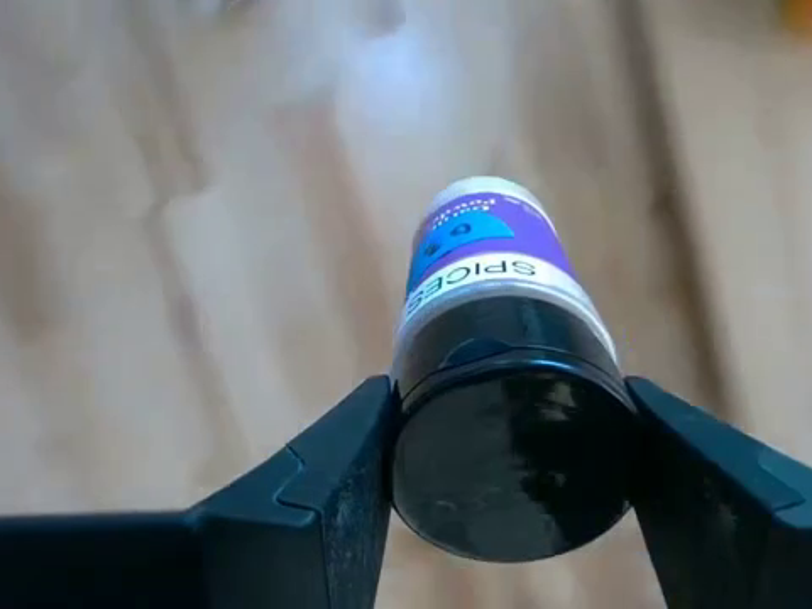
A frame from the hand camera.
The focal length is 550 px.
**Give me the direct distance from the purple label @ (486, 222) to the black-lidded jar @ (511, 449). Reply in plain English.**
56 mm or so.

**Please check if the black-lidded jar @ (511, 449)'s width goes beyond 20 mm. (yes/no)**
yes

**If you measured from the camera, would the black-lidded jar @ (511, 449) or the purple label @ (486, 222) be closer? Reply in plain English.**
the black-lidded jar

